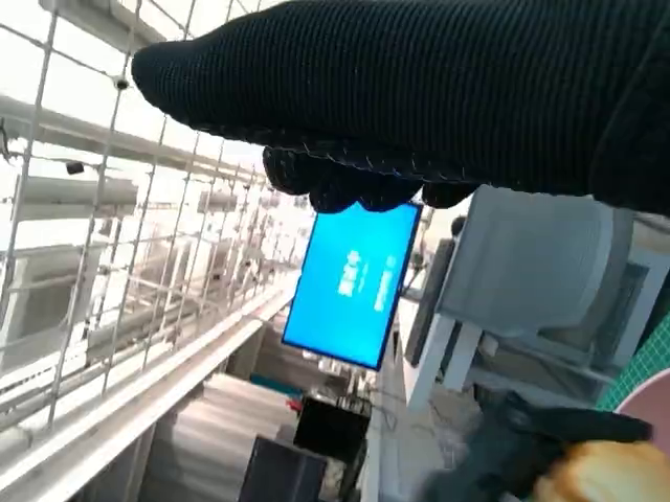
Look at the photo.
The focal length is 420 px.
estimated 3D distance, the dark glove at (441, 94) to the spot at (478, 157) ... 10 millimeters
